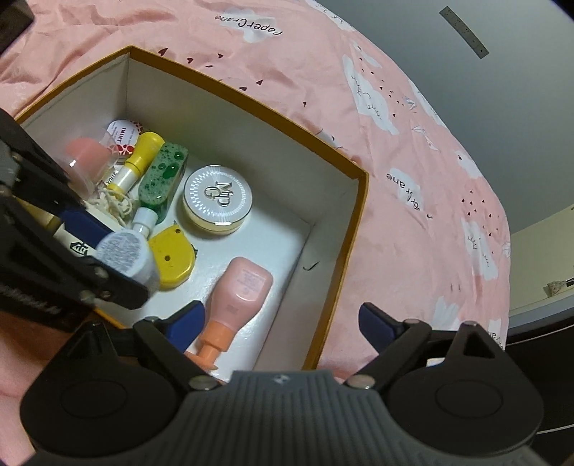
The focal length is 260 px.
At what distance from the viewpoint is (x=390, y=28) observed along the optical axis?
1.282 meters

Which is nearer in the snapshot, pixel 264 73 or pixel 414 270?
pixel 414 270

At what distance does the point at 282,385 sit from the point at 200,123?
0.905 ft

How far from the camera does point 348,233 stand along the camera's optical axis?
0.209 meters

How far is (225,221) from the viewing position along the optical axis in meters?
0.258

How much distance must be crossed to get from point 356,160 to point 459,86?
1.690 metres

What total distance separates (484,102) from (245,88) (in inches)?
74.75

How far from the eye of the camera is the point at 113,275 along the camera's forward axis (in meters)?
0.118

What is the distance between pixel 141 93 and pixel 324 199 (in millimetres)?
246

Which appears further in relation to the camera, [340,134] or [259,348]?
[340,134]

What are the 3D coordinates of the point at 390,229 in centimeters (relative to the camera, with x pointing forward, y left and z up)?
(29.5, -12.5, 1.5)

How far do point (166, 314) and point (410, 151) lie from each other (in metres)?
0.660

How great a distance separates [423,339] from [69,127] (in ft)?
1.045

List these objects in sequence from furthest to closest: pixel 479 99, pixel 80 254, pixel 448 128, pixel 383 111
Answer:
pixel 448 128 > pixel 479 99 > pixel 383 111 > pixel 80 254

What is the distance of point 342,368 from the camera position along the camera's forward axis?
0.653 feet

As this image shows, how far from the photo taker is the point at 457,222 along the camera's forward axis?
63.0cm

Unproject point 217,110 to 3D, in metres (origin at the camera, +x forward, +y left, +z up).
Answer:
(0.242, 0.065, 0.132)

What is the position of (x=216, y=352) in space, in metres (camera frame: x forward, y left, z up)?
(0.208, 0.055, -0.092)

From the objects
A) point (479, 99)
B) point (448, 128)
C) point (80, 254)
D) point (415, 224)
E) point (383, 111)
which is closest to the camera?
point (80, 254)

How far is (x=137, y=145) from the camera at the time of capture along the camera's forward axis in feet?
0.827

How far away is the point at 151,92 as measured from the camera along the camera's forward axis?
0.241 meters

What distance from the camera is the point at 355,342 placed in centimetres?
21.4

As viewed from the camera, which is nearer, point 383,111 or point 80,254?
point 80,254
